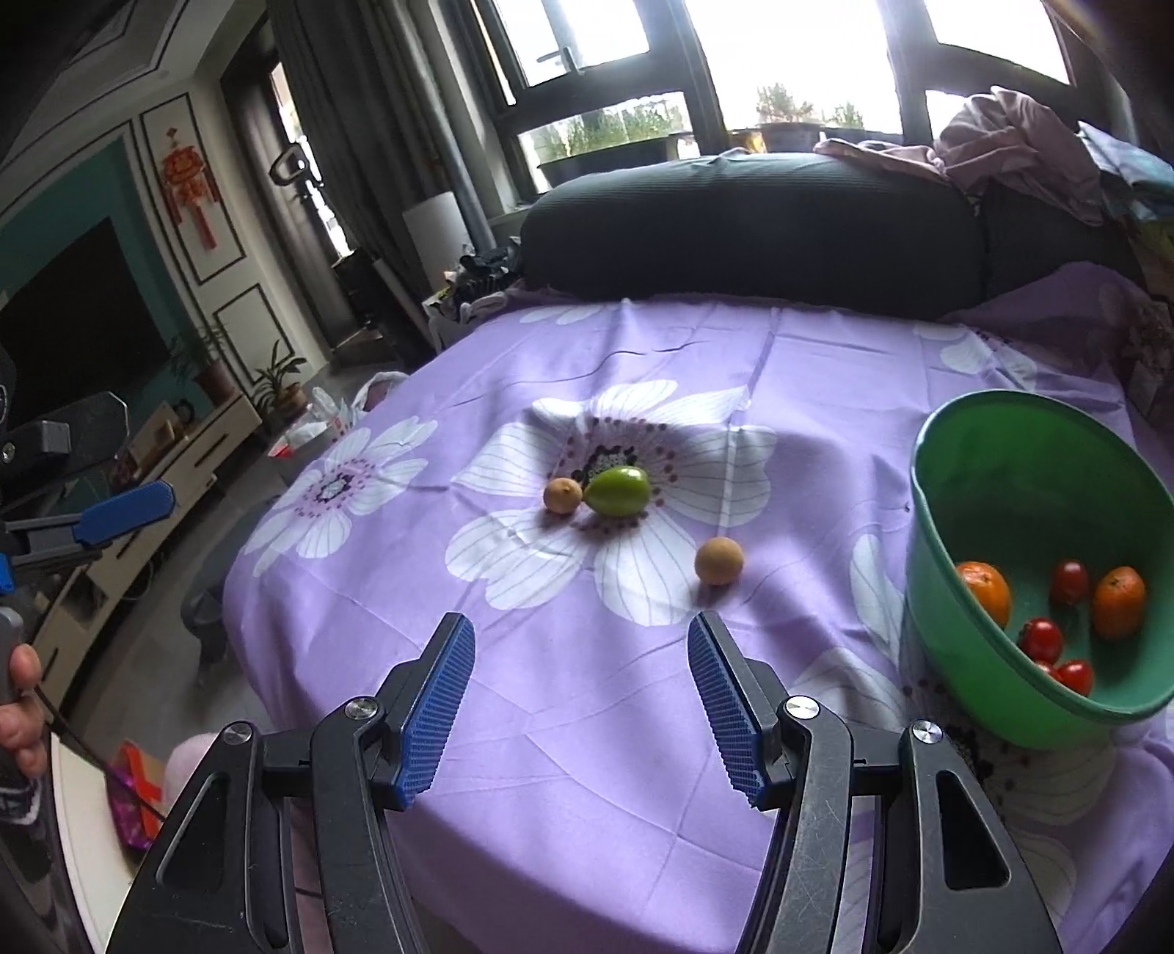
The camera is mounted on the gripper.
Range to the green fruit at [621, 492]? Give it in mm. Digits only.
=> 292
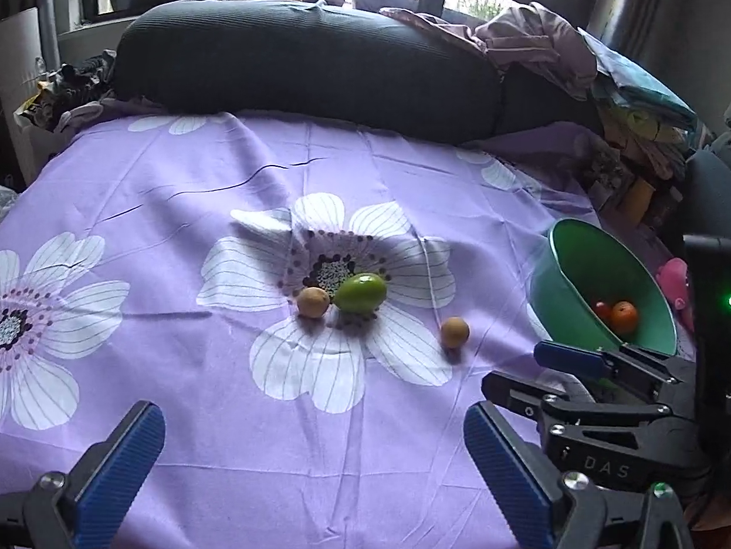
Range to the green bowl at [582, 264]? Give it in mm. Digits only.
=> 372
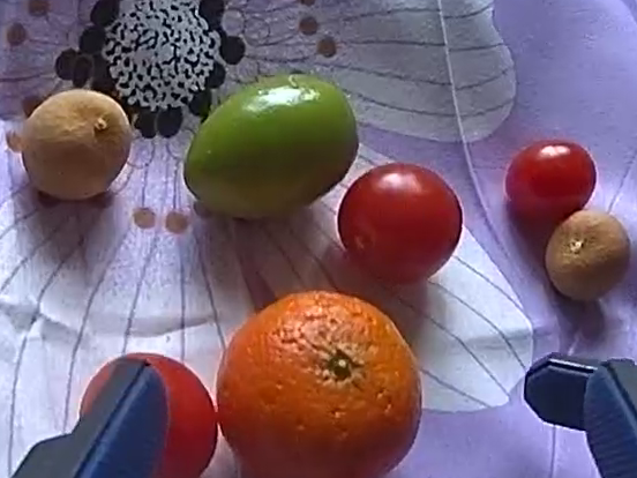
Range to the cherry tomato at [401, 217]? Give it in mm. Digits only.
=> 173
